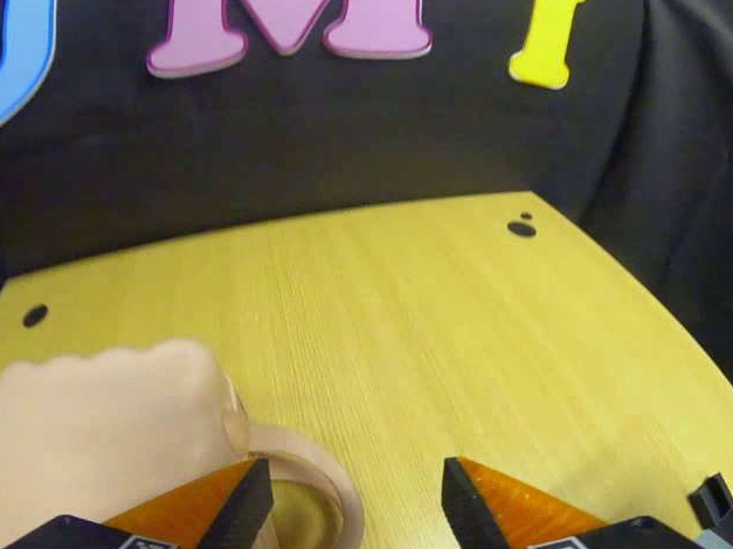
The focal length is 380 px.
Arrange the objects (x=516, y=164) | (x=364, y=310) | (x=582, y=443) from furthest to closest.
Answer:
1. (x=516, y=164)
2. (x=364, y=310)
3. (x=582, y=443)

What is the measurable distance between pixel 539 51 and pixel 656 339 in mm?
539

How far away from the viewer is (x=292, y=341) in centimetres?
41.9

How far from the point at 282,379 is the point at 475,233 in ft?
1.340

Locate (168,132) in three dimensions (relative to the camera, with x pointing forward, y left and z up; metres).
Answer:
(0.410, 0.254, 0.213)

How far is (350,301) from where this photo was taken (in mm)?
475

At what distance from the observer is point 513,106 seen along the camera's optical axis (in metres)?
0.542

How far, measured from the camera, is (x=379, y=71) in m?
0.438

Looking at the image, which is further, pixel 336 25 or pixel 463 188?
pixel 463 188

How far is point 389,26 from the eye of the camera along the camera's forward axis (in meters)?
0.385

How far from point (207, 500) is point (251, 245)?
0.495 meters

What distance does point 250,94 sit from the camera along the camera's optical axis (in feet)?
1.349

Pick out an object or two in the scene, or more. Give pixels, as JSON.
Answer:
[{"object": "pink suitcase", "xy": [104, 433]}]

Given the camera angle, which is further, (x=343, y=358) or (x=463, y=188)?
(x=463, y=188)

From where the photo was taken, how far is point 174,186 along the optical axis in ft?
1.566

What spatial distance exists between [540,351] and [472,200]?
39.0cm

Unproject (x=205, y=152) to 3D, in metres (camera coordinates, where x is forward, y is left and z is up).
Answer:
(0.453, 0.216, 0.190)

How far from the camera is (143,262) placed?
528 millimetres
